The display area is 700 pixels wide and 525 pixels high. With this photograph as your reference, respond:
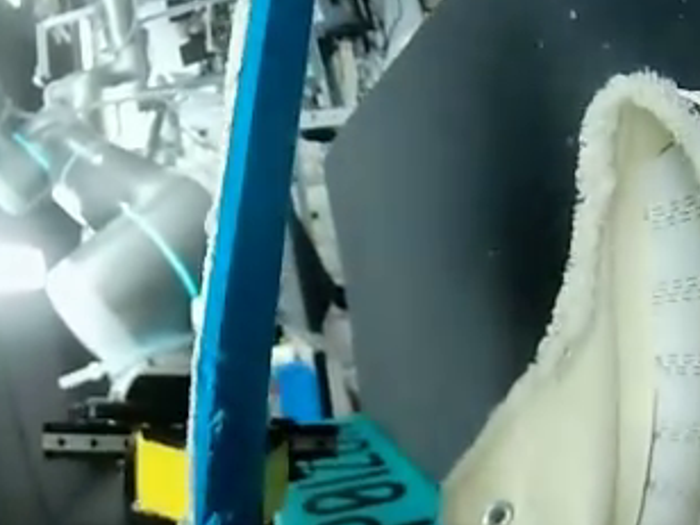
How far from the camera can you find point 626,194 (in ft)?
0.42

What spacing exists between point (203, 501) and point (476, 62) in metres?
0.27

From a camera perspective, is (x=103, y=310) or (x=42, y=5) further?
(x=42, y=5)

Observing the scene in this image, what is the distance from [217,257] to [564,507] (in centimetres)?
13.5

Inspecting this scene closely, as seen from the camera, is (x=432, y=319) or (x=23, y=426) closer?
(x=432, y=319)

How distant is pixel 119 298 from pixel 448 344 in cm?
25.8

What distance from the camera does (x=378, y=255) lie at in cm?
54.0

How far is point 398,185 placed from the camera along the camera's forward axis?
43.6cm

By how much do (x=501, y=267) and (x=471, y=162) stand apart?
68 mm

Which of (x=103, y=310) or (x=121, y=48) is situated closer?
(x=103, y=310)

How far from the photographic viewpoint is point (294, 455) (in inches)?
7.91

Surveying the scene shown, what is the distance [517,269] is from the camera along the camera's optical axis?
10.53 inches

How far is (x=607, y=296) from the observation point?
0.14 m

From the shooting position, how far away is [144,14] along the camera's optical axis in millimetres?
1727

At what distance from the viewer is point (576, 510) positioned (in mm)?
131

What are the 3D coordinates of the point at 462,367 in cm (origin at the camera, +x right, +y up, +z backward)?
(8.8, -7.5, -35.5)

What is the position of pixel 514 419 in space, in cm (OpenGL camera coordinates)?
(5.1, -4.4, -13.3)
